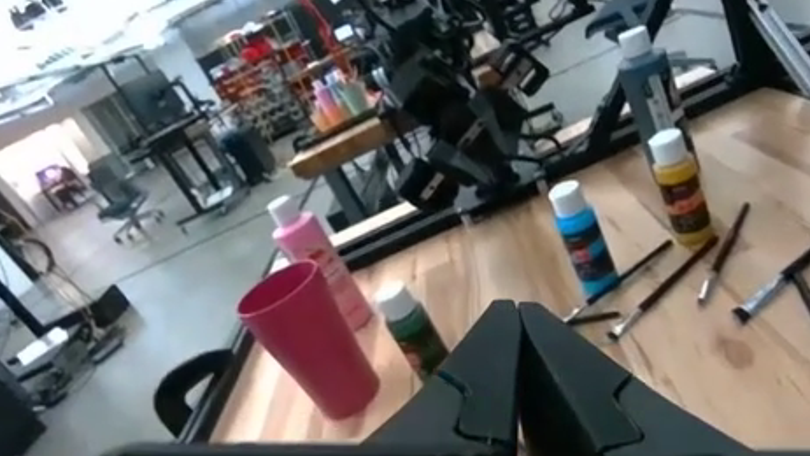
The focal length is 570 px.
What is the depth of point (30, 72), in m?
4.62
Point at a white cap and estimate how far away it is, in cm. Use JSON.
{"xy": [565, 197], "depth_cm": 46.6}
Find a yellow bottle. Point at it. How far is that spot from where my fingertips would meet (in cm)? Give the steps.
Where the fingertips would meet: pixel (519, 339), depth ≈ 11.0 cm
Yellow bottle: pixel (675, 163), depth ≈ 47.6 cm
Forward = object depth - fingertip depth = 47.6 - 11.0 = 36.6 cm
Right of the fingertips ≈ 16.6 cm
Down from the fingertips ≈ -8.3 cm
Straight-line distance = sqrt(forward^2 + right^2 + down^2) = sqrt(36.6^2 + 16.6^2 + (-8.3)^2) = 41.0 cm
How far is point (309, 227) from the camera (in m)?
0.59
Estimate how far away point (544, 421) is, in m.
0.08
